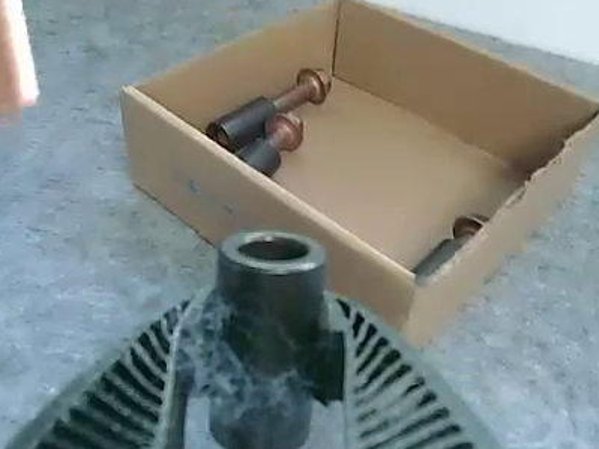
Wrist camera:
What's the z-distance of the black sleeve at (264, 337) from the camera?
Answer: 4 in
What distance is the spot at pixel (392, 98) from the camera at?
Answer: 15 in
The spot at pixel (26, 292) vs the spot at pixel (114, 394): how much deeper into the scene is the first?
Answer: 7 in
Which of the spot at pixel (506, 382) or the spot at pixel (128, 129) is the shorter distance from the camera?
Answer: the spot at pixel (506, 382)
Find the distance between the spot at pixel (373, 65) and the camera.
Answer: 15 in
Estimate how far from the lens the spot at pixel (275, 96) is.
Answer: 14 in
